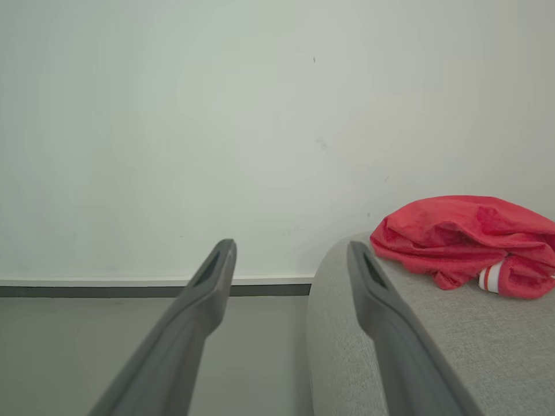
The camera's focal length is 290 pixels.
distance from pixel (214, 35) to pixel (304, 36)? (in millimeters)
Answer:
170
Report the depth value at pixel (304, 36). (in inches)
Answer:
21.9
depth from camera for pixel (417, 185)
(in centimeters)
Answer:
66.4
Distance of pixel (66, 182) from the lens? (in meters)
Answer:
0.683
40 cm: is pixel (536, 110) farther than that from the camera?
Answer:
Yes.
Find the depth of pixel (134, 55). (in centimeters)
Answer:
57.8
